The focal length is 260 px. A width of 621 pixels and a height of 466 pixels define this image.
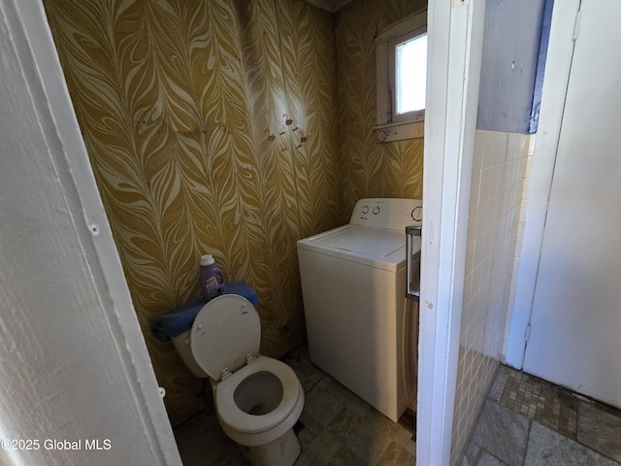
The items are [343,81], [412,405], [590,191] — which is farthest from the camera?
[343,81]

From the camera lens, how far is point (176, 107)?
122 cm

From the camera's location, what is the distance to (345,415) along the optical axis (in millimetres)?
1441

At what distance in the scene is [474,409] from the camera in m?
1.26

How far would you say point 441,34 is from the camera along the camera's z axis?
23.1 inches

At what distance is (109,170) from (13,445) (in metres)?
1.10

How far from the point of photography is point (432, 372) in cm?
83

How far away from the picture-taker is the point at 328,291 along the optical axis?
4.78 feet

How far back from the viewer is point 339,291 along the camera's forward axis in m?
1.39

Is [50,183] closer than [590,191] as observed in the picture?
Yes

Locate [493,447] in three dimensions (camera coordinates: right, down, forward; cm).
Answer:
(86, 101, 120)

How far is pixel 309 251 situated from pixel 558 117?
4.52ft

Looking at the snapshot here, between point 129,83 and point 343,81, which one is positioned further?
point 343,81

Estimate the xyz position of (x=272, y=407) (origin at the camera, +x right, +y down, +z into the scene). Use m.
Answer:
(-0.20, 0.90, 1.32)

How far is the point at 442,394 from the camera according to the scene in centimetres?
83

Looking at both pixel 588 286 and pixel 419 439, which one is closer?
pixel 419 439

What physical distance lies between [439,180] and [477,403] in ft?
4.21

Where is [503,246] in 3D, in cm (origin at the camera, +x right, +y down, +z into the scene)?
(91, 6, 121)

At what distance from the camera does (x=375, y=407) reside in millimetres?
1454

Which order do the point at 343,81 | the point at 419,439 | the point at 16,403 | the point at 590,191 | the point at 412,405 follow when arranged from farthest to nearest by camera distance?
the point at 343,81 > the point at 412,405 > the point at 590,191 > the point at 419,439 > the point at 16,403

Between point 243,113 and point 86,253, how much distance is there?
1.35m

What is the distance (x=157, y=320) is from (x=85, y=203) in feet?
3.79

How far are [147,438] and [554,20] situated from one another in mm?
1944
